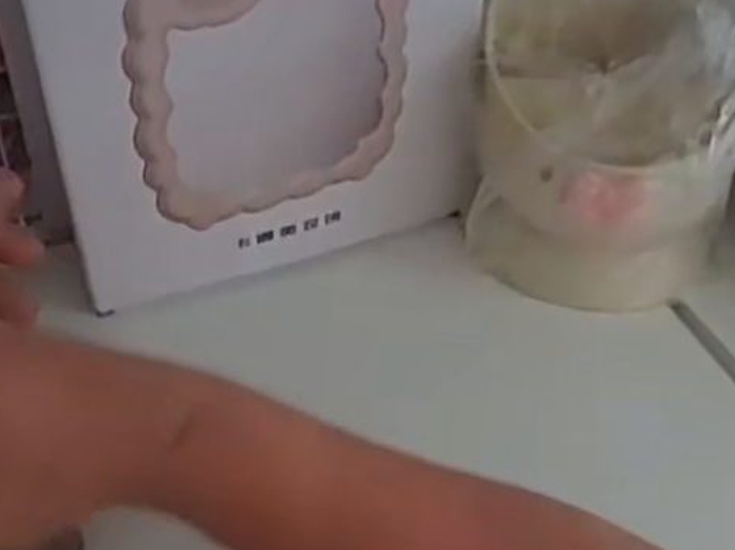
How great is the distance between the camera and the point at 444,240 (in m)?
0.47

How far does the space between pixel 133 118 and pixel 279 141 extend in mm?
67

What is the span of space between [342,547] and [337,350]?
18.4 cm

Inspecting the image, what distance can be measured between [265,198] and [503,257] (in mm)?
109

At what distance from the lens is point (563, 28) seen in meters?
0.43

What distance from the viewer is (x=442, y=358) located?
46.4 cm

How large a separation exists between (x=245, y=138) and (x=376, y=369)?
0.13m

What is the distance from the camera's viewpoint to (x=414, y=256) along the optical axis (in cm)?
46.7

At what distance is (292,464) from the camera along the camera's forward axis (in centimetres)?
28.9

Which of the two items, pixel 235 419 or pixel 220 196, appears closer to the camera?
pixel 235 419

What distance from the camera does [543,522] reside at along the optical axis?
0.960ft

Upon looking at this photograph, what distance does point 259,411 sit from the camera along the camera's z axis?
0.29m

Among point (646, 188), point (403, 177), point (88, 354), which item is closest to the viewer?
point (88, 354)

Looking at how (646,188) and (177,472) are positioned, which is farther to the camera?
(646,188)

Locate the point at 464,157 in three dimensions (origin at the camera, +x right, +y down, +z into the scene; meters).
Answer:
(0.043, -0.054, 0.455)

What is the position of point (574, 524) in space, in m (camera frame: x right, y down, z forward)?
(0.057, 0.069, 0.294)

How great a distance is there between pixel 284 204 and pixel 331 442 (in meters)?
0.17

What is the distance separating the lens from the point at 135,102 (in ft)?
1.21

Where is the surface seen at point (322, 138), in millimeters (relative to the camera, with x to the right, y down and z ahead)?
(-20, -59, 425)

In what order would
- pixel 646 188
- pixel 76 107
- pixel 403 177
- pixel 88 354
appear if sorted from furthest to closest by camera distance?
pixel 403 177 → pixel 646 188 → pixel 76 107 → pixel 88 354

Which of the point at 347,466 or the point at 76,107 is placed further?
the point at 76,107

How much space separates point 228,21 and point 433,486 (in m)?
0.19

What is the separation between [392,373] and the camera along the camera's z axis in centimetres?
46.7
